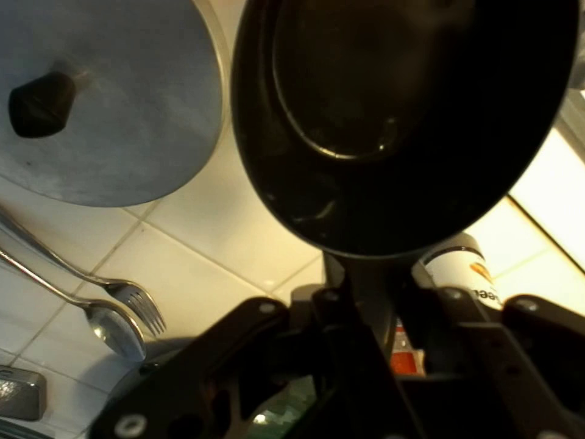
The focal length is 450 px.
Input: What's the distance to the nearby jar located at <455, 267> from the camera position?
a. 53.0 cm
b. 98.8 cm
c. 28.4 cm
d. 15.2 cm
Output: c. 28.4 cm
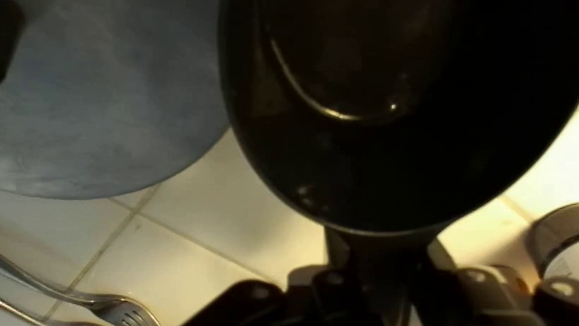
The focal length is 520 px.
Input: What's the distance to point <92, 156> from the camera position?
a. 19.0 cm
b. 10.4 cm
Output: a. 19.0 cm
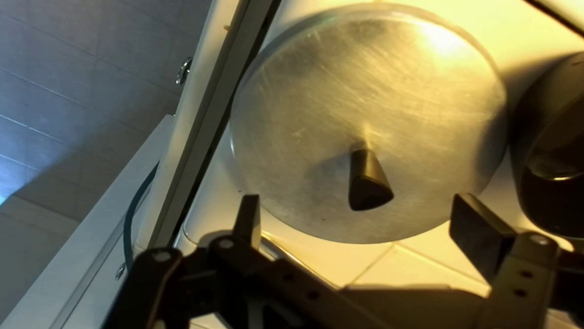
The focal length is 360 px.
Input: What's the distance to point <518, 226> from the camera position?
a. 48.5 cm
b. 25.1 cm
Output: b. 25.1 cm
